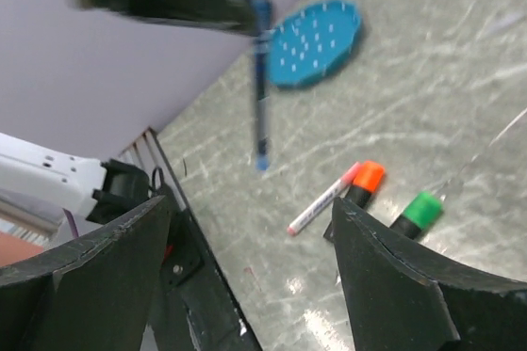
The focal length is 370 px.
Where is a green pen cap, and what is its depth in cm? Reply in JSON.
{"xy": [425, 209], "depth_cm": 37.5}
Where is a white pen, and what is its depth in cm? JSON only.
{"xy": [345, 181], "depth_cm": 45.6}
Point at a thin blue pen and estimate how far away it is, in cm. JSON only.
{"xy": [261, 3], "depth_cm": 19.0}
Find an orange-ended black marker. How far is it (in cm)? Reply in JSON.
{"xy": [364, 185], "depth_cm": 42.6}
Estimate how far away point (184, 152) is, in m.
0.69
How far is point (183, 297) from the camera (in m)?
0.50
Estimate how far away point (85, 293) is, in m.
0.08
